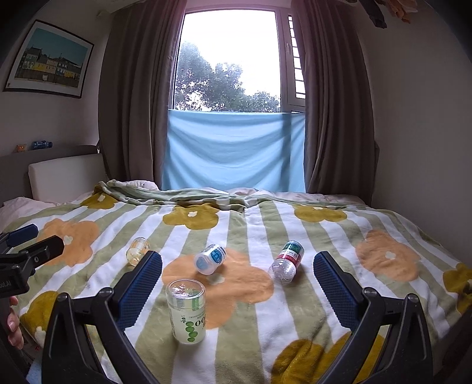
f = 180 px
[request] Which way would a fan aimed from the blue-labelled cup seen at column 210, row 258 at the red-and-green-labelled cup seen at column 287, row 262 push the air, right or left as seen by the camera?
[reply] right
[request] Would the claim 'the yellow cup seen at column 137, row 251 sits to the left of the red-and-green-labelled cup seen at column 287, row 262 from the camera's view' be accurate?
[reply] yes
